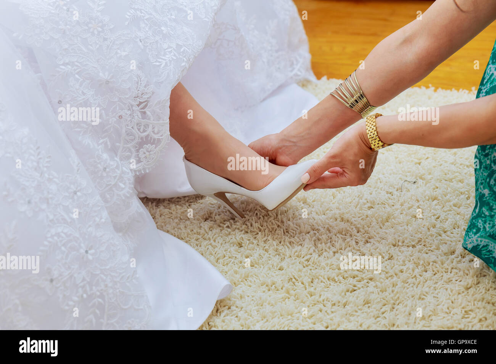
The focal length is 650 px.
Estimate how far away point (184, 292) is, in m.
1.075
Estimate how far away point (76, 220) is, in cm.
95.3
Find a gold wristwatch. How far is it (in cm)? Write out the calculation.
Position in the image: (373, 133)
Endpoints: (369, 115), (378, 150)
Size in pixels = sqrt((378 - 369)**2 + (150 - 115)**2) = 36 px
Real size ~ 6.0 cm
Depth = focal length * real size / size in pixels = 650 * 6.0 / 36 = 108.3 cm
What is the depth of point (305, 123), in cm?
123.4
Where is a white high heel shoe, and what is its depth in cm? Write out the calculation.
Position in the image: (262, 196)
Endpoints: (189, 183), (303, 186)
Size in pixels = sqrt((303 - 189)**2 + (186 - 183)**2) = 114 px
Real size ~ 21.2 cm
Depth = focal length * real size / size in pixels = 650 * 21.2 / 114 = 120.9 cm
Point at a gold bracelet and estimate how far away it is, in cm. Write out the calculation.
Position in the image: (355, 96)
Endpoints: (342, 82), (368, 114)
Size in pixels = sqrt((368 - 342)**2 + (114 - 82)**2) = 41 px
Real size ~ 7.5 cm
Depth = focal length * real size / size in pixels = 650 * 7.5 / 41 = 118.9 cm
